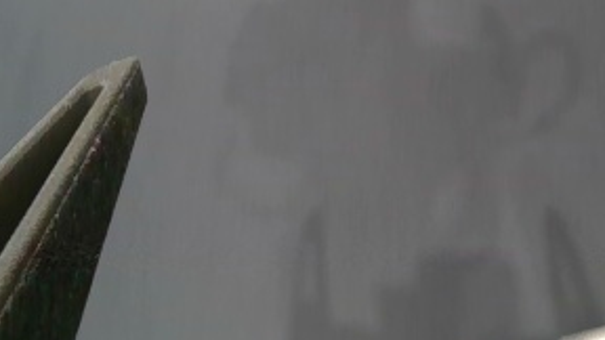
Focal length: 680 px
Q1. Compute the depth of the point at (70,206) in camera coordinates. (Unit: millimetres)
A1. 95 mm.

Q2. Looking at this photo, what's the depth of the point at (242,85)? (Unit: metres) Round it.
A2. 0.33 m.

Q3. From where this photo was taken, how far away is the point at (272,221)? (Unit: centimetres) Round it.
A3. 32 cm.

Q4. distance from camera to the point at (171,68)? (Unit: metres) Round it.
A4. 0.33 m.

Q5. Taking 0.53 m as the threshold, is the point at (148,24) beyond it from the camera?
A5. Nope.

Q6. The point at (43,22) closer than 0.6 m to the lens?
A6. Yep.

